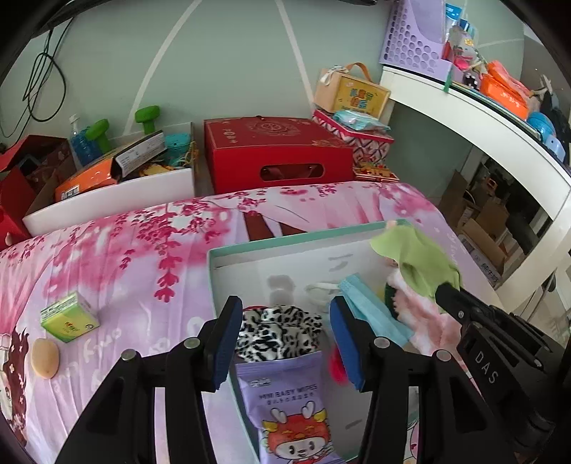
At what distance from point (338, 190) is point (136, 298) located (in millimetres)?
366

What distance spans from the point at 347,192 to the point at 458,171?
1.510 meters

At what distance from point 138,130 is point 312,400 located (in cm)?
69.7

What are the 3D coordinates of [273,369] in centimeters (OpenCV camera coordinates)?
(-0.8, 8.5, 13.4)

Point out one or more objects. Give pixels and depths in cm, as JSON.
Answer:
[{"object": "red plush", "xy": [335, 368], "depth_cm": 14.3}, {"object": "pink floral bedspread", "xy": [118, 257], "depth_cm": 22.8}, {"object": "teal-rimmed box", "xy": [286, 243], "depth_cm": 25.9}]

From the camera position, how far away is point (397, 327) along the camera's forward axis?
163mm

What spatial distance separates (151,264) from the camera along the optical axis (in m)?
0.231

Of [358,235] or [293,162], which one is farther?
[293,162]

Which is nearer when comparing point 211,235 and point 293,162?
point 211,235

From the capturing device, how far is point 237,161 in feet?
1.294

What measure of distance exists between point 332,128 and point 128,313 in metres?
0.623

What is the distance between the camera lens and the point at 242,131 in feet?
1.476

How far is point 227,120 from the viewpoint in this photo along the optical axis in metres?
0.508

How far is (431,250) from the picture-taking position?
0.466 ft

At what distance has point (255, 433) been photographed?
11.4cm

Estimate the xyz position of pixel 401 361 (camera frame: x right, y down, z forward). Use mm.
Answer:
(42, 41, 62)

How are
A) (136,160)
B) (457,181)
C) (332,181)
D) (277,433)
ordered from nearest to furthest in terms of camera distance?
(277,433), (136,160), (332,181), (457,181)

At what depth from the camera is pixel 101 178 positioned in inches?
10.01
